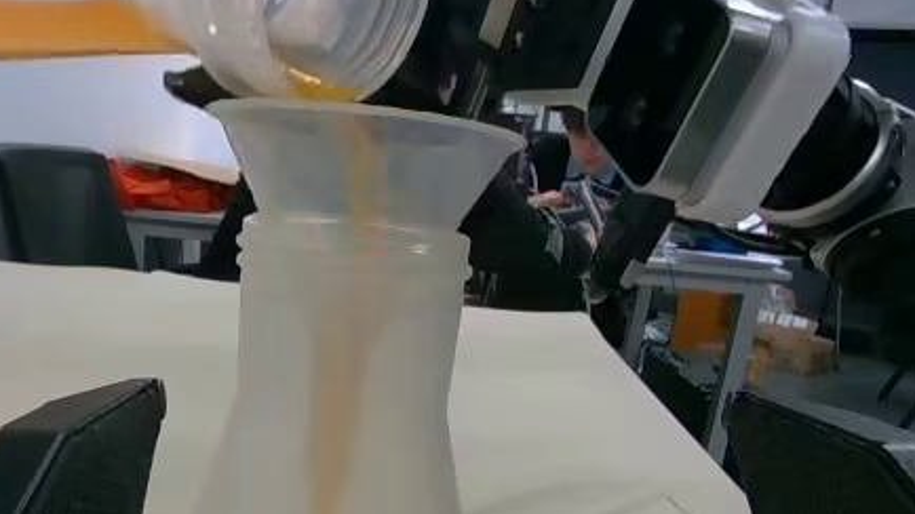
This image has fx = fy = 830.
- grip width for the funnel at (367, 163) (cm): 2
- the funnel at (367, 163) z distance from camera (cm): 13
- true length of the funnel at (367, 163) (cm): 4
